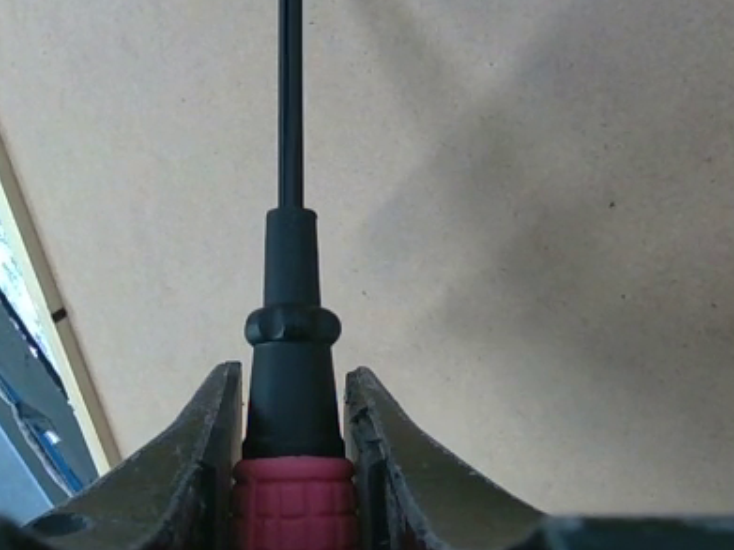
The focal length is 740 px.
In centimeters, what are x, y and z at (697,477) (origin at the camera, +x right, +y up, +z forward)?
(6.1, -3.8, 14.0)

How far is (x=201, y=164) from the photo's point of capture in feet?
0.65

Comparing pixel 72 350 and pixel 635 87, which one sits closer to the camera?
pixel 635 87

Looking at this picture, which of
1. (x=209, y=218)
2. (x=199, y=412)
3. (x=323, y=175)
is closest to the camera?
(x=199, y=412)

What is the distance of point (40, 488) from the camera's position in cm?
43.7

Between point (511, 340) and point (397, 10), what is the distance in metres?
0.07

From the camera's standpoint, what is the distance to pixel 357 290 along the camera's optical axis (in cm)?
17.8

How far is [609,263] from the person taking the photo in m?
0.13

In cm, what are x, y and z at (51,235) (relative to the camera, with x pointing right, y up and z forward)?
(-12.2, 1.5, 27.6)

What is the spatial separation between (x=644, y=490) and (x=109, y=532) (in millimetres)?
114

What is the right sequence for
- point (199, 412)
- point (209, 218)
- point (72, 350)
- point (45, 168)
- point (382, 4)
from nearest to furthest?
1. point (199, 412)
2. point (382, 4)
3. point (209, 218)
4. point (45, 168)
5. point (72, 350)

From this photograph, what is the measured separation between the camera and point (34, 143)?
10.09 inches

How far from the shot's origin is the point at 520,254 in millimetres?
145

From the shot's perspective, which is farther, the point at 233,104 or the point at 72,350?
the point at 72,350

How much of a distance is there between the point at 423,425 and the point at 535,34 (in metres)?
0.10

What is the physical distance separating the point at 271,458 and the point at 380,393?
0.03 meters

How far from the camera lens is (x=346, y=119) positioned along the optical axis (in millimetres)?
159

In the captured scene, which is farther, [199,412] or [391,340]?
[391,340]

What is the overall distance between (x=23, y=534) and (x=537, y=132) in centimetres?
11.4

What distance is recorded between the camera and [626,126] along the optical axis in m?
0.12

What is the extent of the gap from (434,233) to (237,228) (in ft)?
0.21

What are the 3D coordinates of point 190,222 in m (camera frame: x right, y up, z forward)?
(-0.052, 0.015, 0.212)

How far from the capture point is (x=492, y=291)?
15.3 cm
